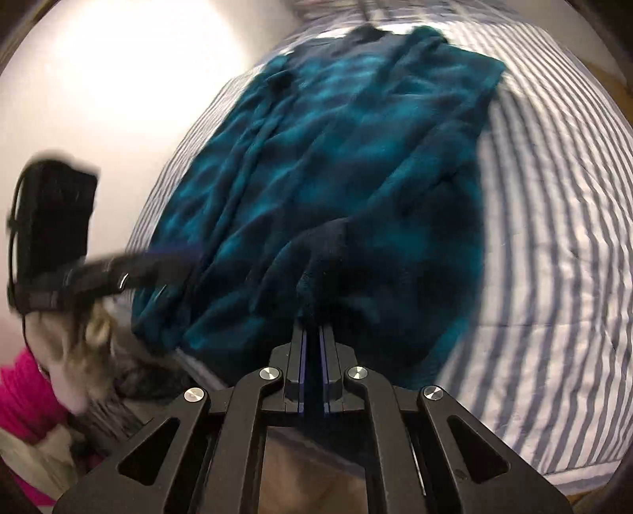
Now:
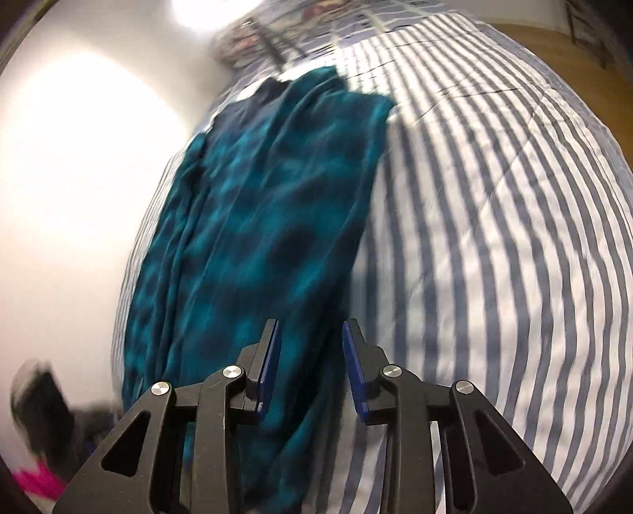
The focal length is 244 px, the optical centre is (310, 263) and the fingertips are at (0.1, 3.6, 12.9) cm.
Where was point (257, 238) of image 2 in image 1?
[383, 129]
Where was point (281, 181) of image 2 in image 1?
[411, 94]
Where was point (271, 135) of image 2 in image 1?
[391, 60]
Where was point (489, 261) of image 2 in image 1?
[582, 201]
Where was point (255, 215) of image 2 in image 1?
[378, 112]
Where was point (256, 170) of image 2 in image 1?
[377, 82]
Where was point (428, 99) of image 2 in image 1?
[527, 81]
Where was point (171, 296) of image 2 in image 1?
[239, 185]
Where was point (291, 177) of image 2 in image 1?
[422, 91]
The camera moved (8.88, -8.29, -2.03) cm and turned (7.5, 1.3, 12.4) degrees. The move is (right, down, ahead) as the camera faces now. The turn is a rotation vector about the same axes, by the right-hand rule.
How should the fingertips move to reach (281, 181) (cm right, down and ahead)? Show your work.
Same point in image 1: (411, 94)
Lens distortion: too large to triangulate
Depth by eye ≈ 23.3 cm
Right of the camera ≈ -2.9 cm
Down from the camera ≈ -8.2 cm
From the fingertips = (right, down, depth) − fingertips = (-2.9, -8.2, 23.3) − (0.1, 3.6, 12.9) = (-3.0, -11.8, 10.4) cm
If I closed now, would that point be between the fingertips? no
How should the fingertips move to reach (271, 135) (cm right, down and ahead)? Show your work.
Same point in image 1: (391, 60)
Lens distortion: too large to triangulate
Depth by eye ≈ 26.3 cm
Right of the camera ≈ -4.8 cm
Down from the camera ≈ -15.6 cm
From the fingertips = (right, down, depth) − fingertips = (-4.8, -15.6, 26.3) − (0.1, 3.6, 12.9) = (-4.9, -19.2, 13.4) cm
If I closed now, would that point be between the fingertips? no
